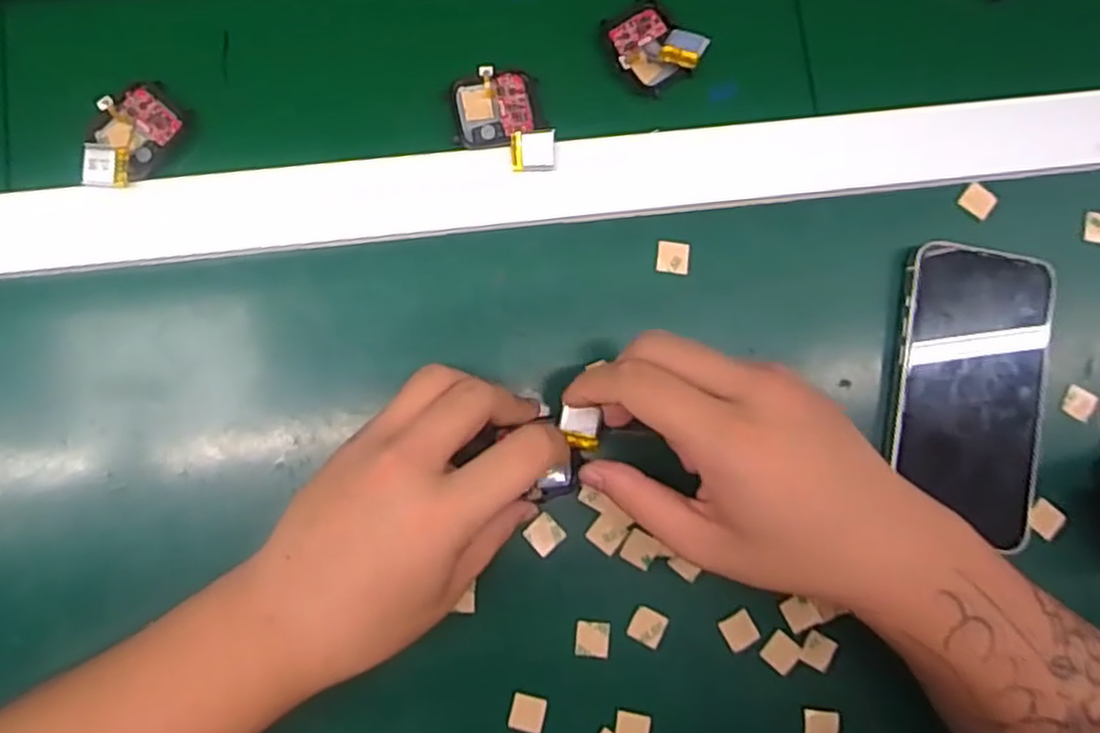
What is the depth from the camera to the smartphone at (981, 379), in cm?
34.0
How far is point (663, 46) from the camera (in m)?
0.34
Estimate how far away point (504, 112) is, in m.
0.33
